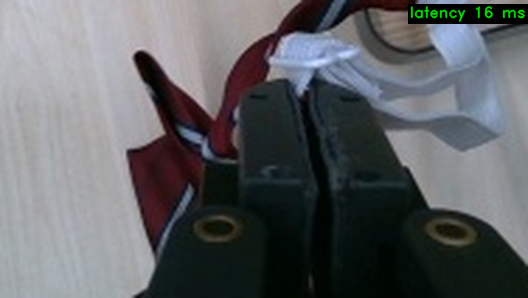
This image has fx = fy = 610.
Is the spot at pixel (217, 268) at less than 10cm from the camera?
yep
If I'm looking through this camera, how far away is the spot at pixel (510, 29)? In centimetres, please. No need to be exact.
28
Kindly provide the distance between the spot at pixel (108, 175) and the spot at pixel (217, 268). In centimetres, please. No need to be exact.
23
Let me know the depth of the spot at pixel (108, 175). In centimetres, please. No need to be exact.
28
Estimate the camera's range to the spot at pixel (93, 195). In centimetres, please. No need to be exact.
28
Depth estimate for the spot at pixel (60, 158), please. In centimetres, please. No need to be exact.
28
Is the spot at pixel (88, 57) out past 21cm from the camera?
yep
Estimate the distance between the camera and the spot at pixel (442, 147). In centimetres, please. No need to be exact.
28
